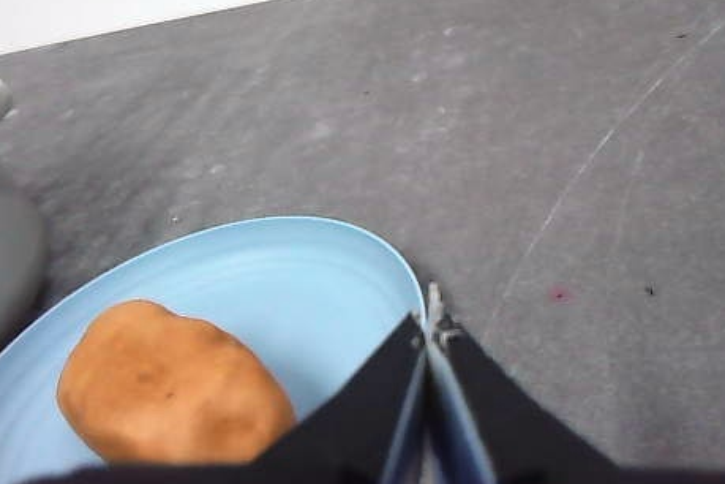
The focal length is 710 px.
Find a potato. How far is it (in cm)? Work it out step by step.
Pixel: (158, 386)
Endpoints: (59, 381), (277, 381)
Apparent size = 277 - 59 = 218 px
Actual size ≈ 7.8 cm
Distance = focal length · actual size / apparent size = 710 · 7.8 / 218 = 25.4 cm
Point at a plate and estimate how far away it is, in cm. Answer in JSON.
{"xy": [313, 291], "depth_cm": 33.7}
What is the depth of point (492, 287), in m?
0.322
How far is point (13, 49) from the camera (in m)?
0.866
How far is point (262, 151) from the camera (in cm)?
48.7
